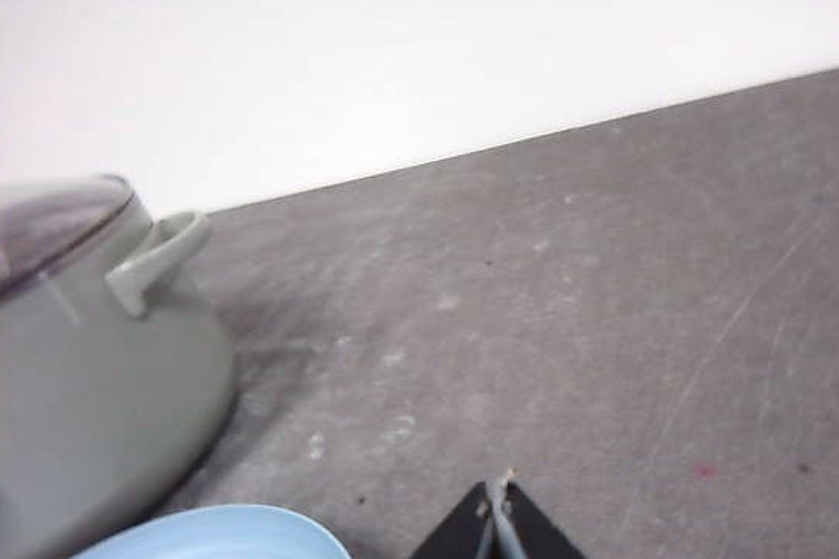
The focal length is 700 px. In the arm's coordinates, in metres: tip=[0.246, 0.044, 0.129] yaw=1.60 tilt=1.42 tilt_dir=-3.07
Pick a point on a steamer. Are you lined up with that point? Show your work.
Steamer: at (81, 384)
Where the gripper would land if lowered vertically: below the image
Offset right in the image ≈ -0.198 m
Offset up in the image ≈ 0.166 m
Image right, in the arm's axes = (cos(yaw), sin(yaw)) = (cos(1.60), sin(1.60)) = (-0.029, 1.000)
Image up, in the arm's axes = (-sin(yaw), cos(yaw)) = (-1.000, -0.029)
Move = offset right · image right + offset up · image up = -0.198 · (-0.029, 1.000) + 0.166 · (-1.000, -0.029) = (-0.160, -0.203) m
New position = tip + move = (0.246, 0.044) + (-0.160, -0.203) = (0.086, -0.159) m
Length of the move = √((-0.160)² + (-0.203)²) = 0.258 m
Lined up (within 0.02 m)? 0.258 ≥ 0.02, so no
